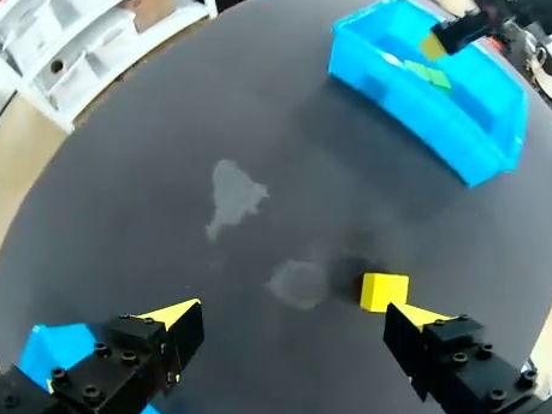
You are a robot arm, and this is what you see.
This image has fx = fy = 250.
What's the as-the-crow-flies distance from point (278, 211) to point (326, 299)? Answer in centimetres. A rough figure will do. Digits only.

9

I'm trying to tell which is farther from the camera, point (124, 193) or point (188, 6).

point (188, 6)

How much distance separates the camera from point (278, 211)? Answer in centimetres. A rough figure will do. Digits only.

23

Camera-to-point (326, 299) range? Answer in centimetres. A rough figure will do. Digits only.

21

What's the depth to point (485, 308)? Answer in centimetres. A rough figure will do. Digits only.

19

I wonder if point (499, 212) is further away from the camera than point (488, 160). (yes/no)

yes

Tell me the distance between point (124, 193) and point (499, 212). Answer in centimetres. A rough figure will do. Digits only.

44

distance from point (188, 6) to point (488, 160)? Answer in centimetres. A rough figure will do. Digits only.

170

